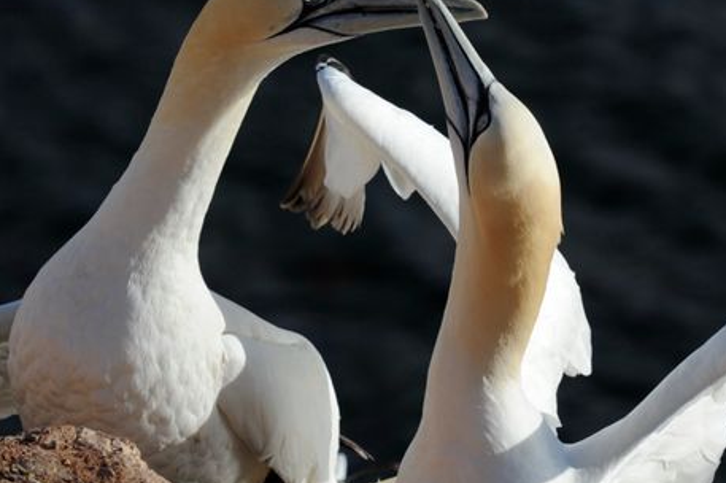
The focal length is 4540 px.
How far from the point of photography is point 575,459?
11.5 meters

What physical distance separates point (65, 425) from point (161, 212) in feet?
3.46

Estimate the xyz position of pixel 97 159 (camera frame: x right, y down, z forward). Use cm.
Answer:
(-116, -36, 1992)

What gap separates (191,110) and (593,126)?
9.11 meters

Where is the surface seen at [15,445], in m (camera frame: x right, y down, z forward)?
(-0.76, 0.44, 9.91)

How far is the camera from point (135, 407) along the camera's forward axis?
1153 cm

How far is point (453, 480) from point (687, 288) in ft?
28.1

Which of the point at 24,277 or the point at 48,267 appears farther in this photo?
the point at 24,277

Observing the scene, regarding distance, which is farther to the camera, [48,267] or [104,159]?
[104,159]

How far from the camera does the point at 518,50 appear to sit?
20.9 m

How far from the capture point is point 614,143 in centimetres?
2047

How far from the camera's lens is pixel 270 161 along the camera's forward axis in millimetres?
20180

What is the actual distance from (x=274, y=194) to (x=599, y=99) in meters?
1.67

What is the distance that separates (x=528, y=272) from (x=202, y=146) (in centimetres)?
110

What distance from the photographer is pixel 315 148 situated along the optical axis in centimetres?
1453

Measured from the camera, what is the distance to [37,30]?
20.9 metres

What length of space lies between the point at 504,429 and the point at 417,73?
9926 mm

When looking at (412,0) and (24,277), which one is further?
(24,277)

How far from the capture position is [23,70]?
20.5 meters

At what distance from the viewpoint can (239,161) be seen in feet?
66.4

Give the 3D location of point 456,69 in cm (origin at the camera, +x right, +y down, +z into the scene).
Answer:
(22, -41, 1074)
